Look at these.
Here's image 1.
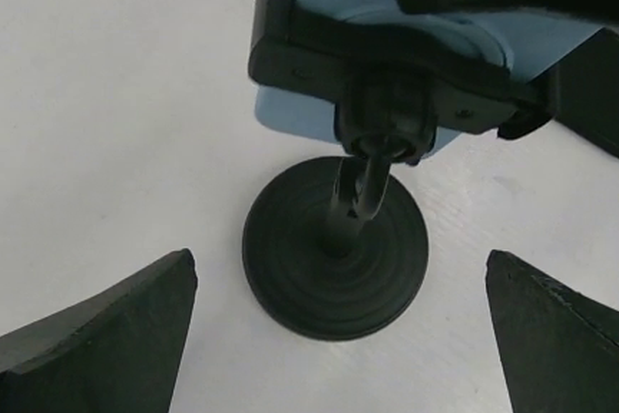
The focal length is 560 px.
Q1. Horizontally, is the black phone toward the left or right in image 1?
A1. right

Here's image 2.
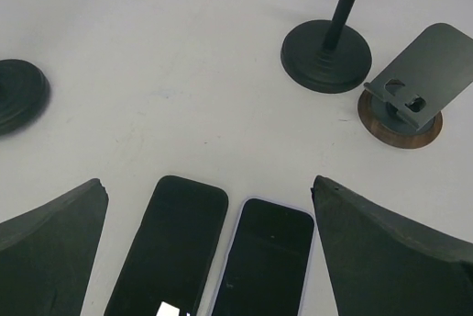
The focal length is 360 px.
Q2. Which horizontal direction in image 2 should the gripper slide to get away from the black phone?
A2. right

